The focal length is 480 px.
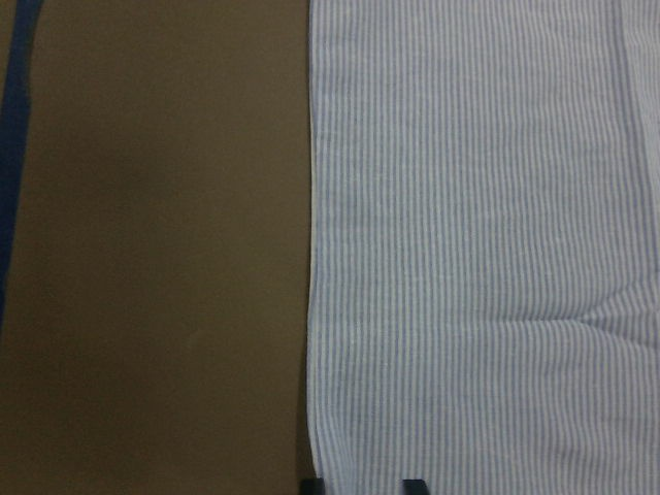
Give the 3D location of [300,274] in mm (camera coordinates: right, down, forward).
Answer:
(-11, 9, 170)

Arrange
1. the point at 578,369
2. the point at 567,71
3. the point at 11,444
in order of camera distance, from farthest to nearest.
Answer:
1. the point at 567,71
2. the point at 578,369
3. the point at 11,444

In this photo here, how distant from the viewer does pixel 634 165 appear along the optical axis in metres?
0.19

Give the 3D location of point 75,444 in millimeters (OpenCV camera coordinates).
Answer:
(-82, 63, 154)

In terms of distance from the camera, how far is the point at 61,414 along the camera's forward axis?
155 mm

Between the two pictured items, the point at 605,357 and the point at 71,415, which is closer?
the point at 71,415

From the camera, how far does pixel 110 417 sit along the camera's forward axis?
0.512 ft

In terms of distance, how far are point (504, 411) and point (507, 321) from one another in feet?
0.10

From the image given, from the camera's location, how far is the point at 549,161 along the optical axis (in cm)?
18.7

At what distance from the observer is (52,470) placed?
152 mm

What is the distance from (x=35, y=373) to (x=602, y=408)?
0.20m

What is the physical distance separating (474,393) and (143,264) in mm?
124

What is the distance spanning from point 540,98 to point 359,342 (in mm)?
121

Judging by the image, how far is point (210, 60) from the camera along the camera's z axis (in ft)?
0.59

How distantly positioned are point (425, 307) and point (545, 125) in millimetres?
89

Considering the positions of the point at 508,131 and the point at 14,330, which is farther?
the point at 508,131

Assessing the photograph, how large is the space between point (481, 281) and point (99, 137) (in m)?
0.15

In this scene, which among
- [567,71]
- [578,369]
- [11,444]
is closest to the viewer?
[11,444]

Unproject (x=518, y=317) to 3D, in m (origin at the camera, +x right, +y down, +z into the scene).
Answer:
(0.069, 0.025, 0.177)

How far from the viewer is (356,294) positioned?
6.75 inches

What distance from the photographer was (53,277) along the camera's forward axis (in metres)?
0.16

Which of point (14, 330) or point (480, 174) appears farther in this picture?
point (480, 174)

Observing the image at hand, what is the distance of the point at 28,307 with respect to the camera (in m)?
0.16
